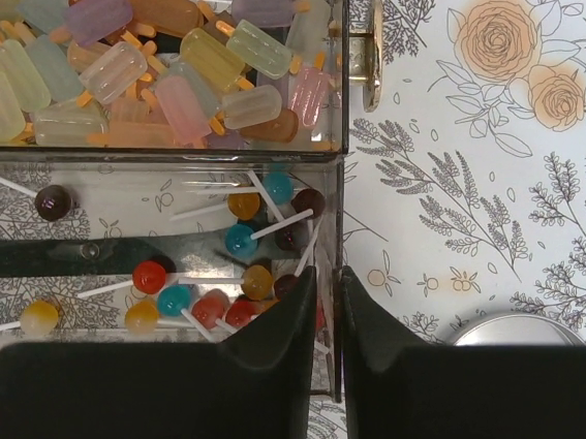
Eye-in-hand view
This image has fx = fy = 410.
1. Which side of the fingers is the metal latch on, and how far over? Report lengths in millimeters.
Right by 16 mm.
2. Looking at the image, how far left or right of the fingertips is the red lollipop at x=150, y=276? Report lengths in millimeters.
Left by 79 mm.
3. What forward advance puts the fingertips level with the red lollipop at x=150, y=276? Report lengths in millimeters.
~16 mm.
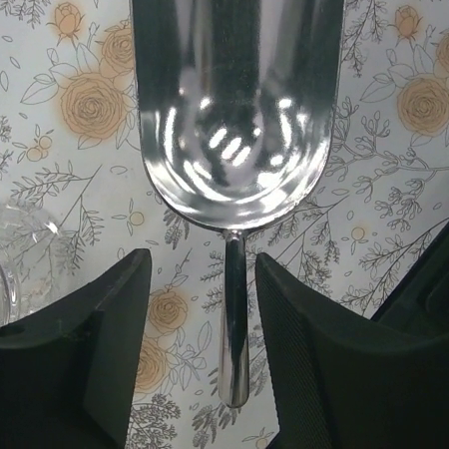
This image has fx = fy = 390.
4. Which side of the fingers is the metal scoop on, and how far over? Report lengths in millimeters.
Right by 11 mm.
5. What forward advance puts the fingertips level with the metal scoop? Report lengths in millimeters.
~28 mm.
